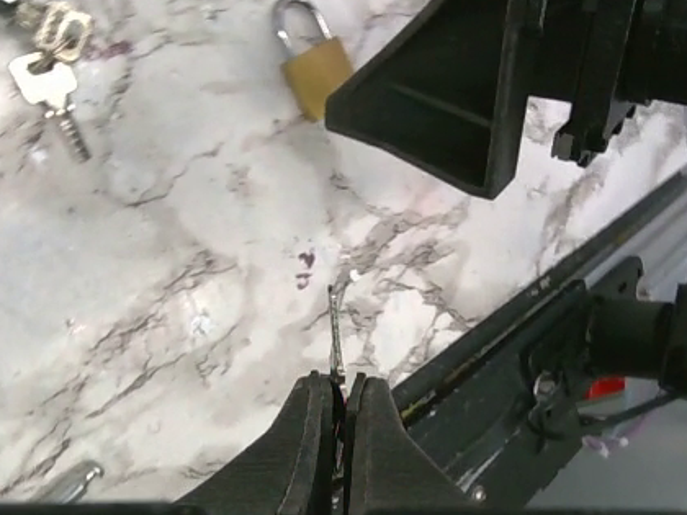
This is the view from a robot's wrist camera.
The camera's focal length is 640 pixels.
The distance between the lens and the point at (87, 376) is 255 mm.
The distance between the lens and the point at (584, 152) is 211 mm.
The distance between the lens and the point at (108, 100) is 264 mm.
